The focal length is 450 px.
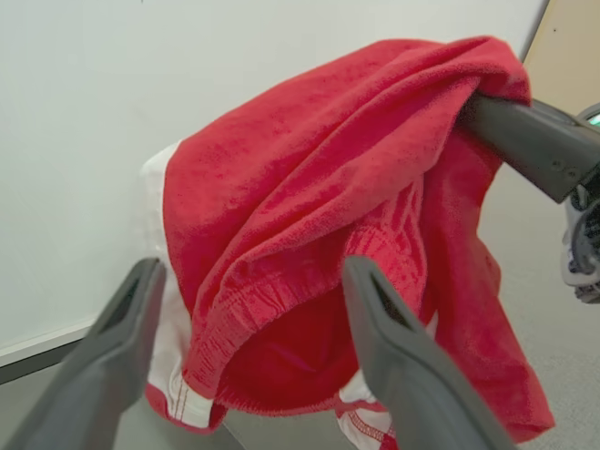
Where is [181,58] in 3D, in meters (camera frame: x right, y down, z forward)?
(-0.182, -0.257, 0.674)

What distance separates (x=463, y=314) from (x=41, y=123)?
57.2 centimetres

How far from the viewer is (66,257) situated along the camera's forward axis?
666 mm

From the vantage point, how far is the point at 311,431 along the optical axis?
1.569ft

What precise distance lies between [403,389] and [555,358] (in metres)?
0.513

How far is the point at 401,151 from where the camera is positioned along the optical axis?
0.538ft

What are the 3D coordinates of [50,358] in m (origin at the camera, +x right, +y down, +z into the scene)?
(-0.429, 0.231, 0.711)

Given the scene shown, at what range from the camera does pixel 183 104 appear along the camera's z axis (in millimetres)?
713

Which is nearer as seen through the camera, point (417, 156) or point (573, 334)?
point (417, 156)

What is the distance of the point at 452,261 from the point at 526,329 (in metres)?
0.407

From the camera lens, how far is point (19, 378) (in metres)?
0.699

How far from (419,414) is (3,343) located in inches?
30.30

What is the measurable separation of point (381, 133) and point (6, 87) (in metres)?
0.530

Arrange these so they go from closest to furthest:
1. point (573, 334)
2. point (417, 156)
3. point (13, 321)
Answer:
point (417, 156), point (573, 334), point (13, 321)

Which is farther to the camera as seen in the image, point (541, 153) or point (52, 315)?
point (52, 315)

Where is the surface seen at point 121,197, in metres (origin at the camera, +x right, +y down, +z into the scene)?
(-0.290, -0.046, 0.696)

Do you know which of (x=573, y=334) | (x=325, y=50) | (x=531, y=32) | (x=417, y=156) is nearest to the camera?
(x=417, y=156)

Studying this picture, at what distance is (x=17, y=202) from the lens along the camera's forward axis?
1.877ft

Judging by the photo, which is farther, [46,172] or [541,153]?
[46,172]

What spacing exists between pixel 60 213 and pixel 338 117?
0.588 metres

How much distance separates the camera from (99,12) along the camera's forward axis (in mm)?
554

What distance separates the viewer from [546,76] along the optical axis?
4.651 ft

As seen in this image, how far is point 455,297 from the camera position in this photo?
196 millimetres
